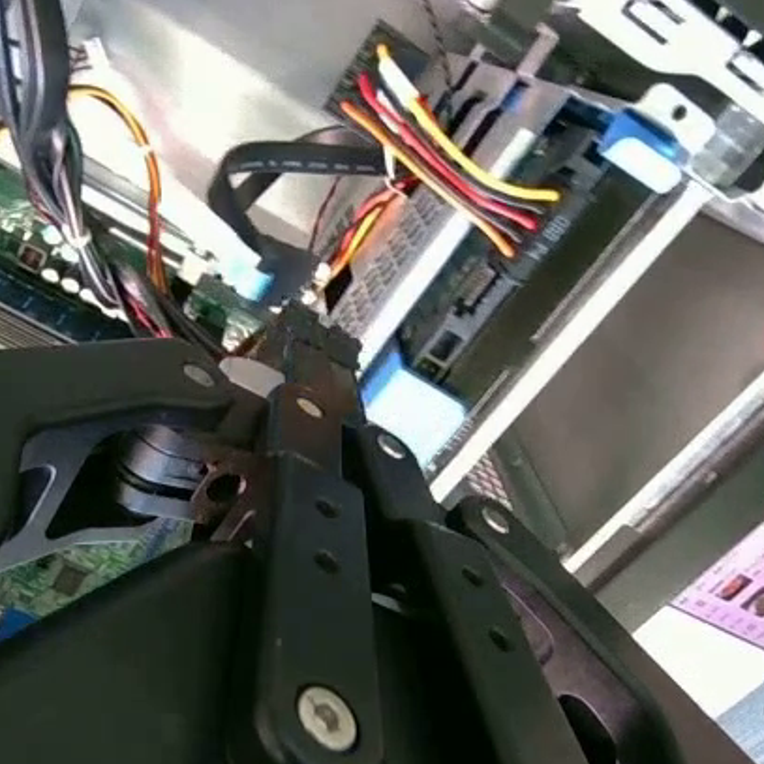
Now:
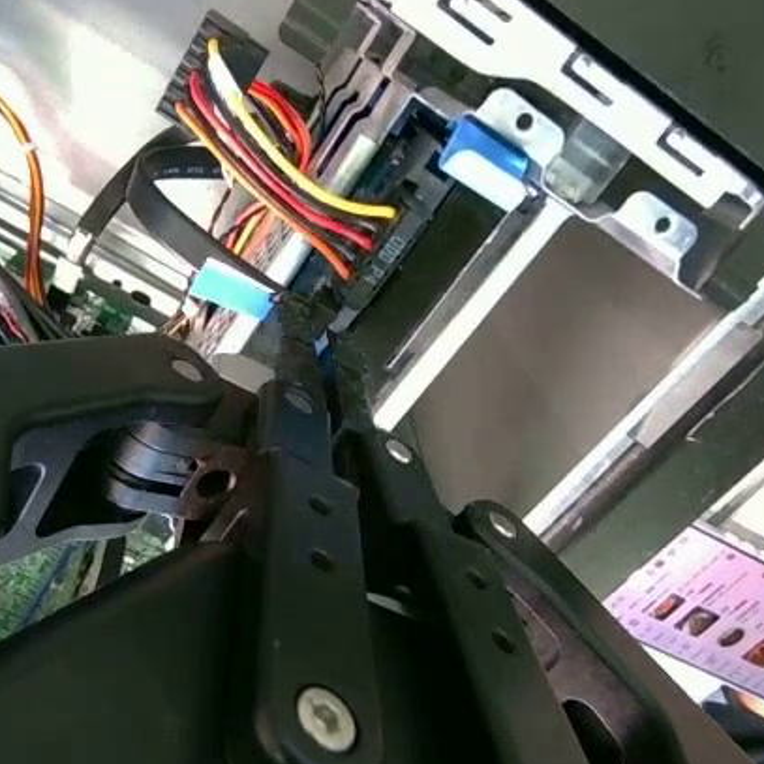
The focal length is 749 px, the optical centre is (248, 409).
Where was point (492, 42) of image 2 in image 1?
[665, 42]
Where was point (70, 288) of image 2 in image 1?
[194, 280]
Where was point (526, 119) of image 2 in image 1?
[681, 110]
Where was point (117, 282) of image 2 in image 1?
[218, 276]
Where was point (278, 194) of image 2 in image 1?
[449, 180]
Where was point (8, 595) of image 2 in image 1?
[98, 579]
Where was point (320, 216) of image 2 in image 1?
[486, 200]
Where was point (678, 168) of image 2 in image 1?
out of view
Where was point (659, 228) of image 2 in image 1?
out of view
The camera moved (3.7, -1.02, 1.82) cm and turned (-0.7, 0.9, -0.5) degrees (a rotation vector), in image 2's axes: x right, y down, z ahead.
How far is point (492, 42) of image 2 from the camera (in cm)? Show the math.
In image 1: (665, 42)
Lens distortion: small
With the camera's turn undone = (665, 42) rotated by (0.7, -0.9, 0.5) degrees = (655, 37)
Disparity in x = 655 - 492 = 163 px
Pixels from centre = 655 - 248 = 407 px
Depth = (focal length * move right - pixels from centre * move ahead) / disparity = (749 * 3.7 - 407 * 1.82) / 163 = (2771.3 - 740.74) / 163 = 2030.56 / 163 = 12.5 cm
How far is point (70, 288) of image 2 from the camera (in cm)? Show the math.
In image 1: (194, 280)
Lens distortion: small
With the camera's turn undone = (194, 280) rotated by (0.7, -0.9, 0.5) degrees = (183, 270)
Disparity in x = 183 - 70 = 113 px
Pixels from centre = 183 - 248 = -65 px
Depth = (focal length * move right - pixels from centre * move ahead) / disparity = (749 * 3.7 - (-65) * 1.82) / 113 = (2771.3 - (-118.3)) / 113 = 2889.6 / 113 = 25.6 cm
